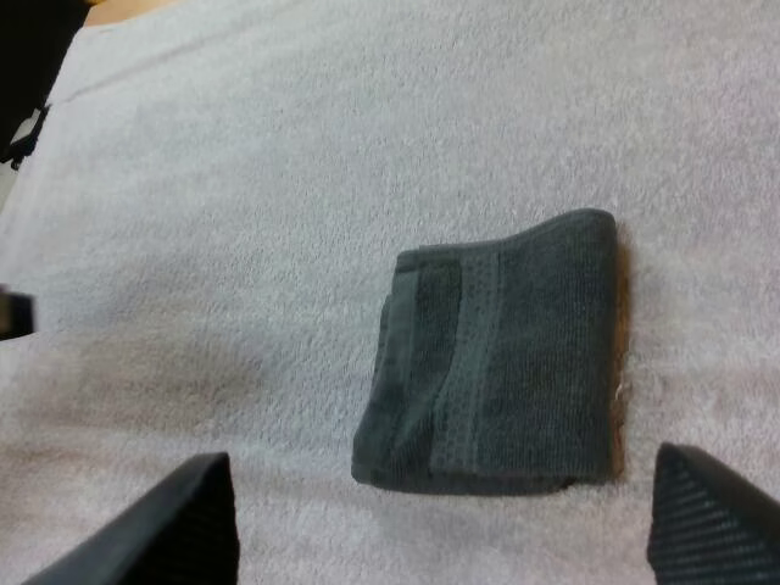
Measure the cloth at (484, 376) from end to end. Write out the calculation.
True size ~ 13.6 cm
Endpoints: (481, 492), (488, 243)
Size in the image = sqrt((488 - 481)**2 + (492 - 243)**2) = 249 px
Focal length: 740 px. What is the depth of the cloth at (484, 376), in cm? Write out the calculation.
Distance = focal length * true size / size in the image = 740 * 13.6 / 249 = 40.4 cm
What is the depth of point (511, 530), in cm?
36.8
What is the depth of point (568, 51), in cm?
47.7
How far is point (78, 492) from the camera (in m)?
0.557
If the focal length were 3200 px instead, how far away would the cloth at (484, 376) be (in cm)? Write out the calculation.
Distance = focal length * true size / size in the image = 3200 * 13.6 / 249 = 174.8 cm
